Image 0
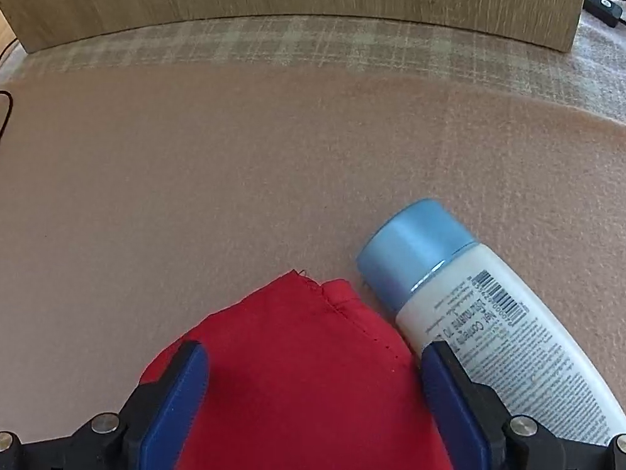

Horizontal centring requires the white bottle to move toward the left.
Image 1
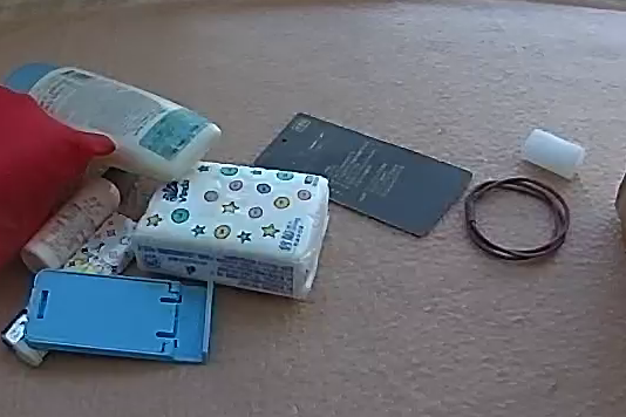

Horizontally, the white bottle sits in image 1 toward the left.
